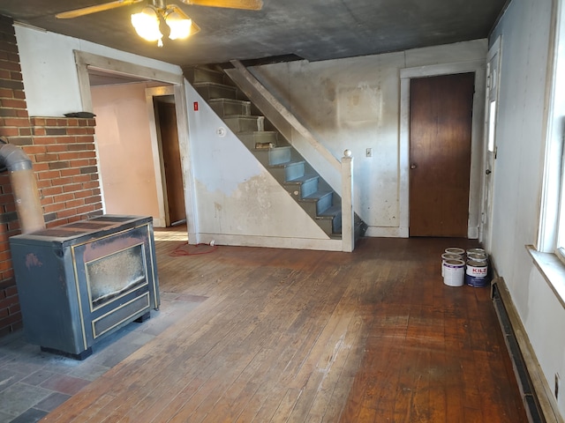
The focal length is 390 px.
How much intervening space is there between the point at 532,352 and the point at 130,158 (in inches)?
247

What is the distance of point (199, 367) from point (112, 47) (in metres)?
3.38

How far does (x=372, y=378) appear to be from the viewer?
229 cm

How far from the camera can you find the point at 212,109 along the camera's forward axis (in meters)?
5.20

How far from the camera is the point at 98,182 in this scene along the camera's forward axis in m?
3.84

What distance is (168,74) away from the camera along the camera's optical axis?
16.3 ft

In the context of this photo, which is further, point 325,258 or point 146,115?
point 146,115

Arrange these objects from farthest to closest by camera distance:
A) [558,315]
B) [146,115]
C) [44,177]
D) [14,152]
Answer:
[146,115] > [44,177] > [14,152] > [558,315]

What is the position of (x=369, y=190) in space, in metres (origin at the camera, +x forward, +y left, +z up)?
(5.44, -1.23, 0.29)

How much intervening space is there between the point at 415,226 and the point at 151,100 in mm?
4555

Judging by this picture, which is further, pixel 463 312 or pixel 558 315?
pixel 463 312

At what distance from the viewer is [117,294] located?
9.43ft

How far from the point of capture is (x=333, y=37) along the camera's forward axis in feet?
13.5

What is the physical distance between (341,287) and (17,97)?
10.6 feet

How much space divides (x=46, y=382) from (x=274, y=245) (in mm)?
3166

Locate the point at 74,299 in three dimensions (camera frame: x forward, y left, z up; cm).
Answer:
(252, 136, -58)

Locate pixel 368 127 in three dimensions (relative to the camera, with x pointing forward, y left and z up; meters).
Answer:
(5.32, -1.19, 1.17)

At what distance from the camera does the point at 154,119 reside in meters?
6.34

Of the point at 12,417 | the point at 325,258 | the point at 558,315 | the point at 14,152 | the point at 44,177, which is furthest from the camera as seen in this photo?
the point at 325,258

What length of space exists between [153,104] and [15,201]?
3.88m

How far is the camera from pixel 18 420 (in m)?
2.07

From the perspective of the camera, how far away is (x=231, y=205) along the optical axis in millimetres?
5355

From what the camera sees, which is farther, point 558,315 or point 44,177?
point 44,177
